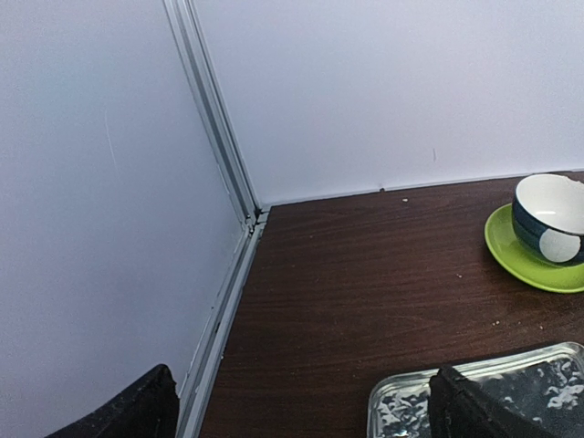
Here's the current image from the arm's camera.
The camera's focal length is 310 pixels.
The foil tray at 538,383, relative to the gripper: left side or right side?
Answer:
right
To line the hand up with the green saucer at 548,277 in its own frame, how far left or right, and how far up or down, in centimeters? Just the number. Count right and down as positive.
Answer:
(24.3, 5.3)
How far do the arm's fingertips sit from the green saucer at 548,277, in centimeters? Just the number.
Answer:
28.1
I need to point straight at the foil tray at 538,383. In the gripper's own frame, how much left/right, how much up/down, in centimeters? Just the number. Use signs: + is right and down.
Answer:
(18.4, 9.2)
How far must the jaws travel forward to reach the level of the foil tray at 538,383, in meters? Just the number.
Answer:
0.041
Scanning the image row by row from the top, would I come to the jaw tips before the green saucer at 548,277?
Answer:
no
